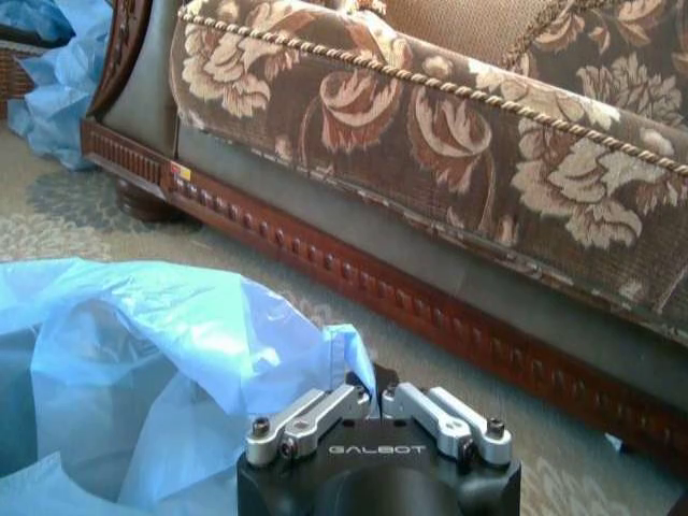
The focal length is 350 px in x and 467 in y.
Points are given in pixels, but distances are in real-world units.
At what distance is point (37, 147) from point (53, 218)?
0.315 meters

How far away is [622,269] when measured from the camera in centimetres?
51.5

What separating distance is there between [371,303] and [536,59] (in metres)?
0.792

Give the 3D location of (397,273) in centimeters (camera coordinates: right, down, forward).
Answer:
(10.3, 1.3, 71.6)

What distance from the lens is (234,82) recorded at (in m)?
0.626

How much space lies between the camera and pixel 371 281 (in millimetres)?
727

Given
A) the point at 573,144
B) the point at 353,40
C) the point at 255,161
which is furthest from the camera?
the point at 255,161

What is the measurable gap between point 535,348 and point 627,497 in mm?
277

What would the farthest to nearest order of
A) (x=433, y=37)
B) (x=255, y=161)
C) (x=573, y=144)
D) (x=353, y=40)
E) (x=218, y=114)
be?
1. (x=433, y=37)
2. (x=255, y=161)
3. (x=218, y=114)
4. (x=353, y=40)
5. (x=573, y=144)

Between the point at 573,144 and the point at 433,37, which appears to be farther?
the point at 433,37

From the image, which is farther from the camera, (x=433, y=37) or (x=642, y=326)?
(x=433, y=37)

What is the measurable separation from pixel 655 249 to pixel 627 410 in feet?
0.884

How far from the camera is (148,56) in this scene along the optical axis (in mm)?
743

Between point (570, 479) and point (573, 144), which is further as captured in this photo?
point (570, 479)

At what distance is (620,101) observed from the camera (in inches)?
38.64

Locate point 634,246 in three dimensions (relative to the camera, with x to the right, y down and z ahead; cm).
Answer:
(42.2, -2.0, 50.8)

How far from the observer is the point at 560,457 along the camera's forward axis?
698 mm

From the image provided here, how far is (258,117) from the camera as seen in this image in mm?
625

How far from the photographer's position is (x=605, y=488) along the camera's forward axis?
670 millimetres

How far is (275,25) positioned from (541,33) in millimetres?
862

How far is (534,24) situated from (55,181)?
1405mm

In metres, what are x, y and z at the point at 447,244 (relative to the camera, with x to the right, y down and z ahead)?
(0.192, -0.029, 0.666)

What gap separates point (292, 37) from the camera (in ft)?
1.962
